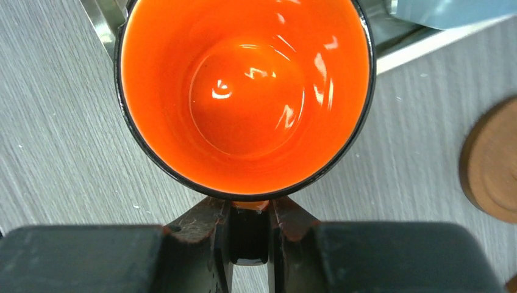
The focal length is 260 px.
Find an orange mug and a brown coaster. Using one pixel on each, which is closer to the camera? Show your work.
Orange mug: at (244, 74), depth: about 13.0 cm
Brown coaster: at (489, 152), depth: about 20.6 cm
Compare the depths: 13.0 < 20.6
Closer to the camera: orange mug
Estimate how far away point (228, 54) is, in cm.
12.8
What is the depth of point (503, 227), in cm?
23.2
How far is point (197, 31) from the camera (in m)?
0.112
